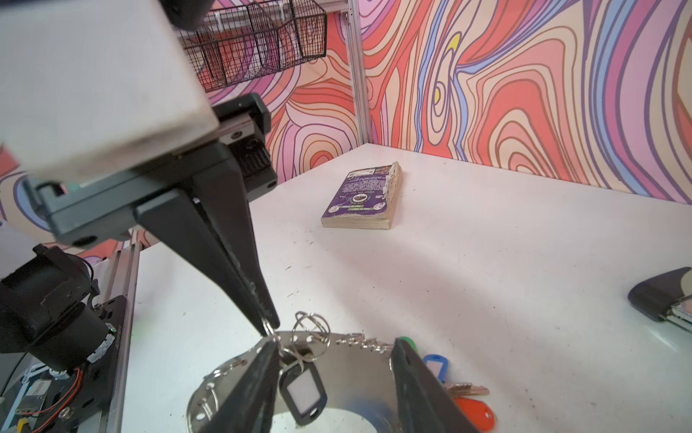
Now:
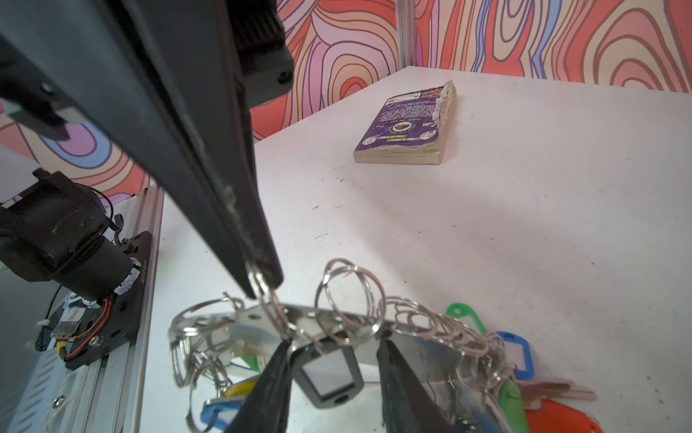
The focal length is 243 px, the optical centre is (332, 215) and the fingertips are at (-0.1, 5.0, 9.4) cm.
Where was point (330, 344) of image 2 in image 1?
[302, 365]
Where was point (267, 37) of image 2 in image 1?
[260, 166]
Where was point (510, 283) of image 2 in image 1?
[438, 323]
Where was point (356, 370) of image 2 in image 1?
[321, 387]
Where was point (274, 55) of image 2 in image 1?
[265, 174]
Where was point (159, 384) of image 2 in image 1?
out of view
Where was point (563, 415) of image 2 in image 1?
[469, 405]
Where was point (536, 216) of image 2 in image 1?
[458, 271]
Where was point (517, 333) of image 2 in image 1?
[441, 355]
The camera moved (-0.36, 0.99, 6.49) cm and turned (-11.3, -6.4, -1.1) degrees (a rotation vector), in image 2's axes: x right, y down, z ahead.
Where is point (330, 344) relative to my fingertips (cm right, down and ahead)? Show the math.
In image 1: (302, 365)
Lens distortion: small, but non-square pixels can throw off triangulation
Estimated depth: about 8.0 cm
Right of the camera: about -0.1 cm
Down from the camera: about 4.0 cm
From the fingertips = (right, down, depth) - fingertips = (-0.1, 4.0, 8.0) - (-0.1, 5.0, 9.4) = (0.0, -1.0, -1.4) cm
If I closed now, would that point be between the fingertips? maybe
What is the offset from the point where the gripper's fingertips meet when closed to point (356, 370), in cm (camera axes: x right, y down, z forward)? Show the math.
In image 1: (321, 387)
Lens distortion: small, but non-square pixels can throw off triangulation
Estimated depth: about 9.0 cm
Right of the camera: about 0.9 cm
Down from the camera: about 5.4 cm
From the fingertips = (right, down, depth) - fingertips = (0.9, 5.4, 9.0) - (-0.1, 5.0, 9.4) = (1.0, 0.4, -0.4) cm
If I closed now, would that point be between the fingertips? yes
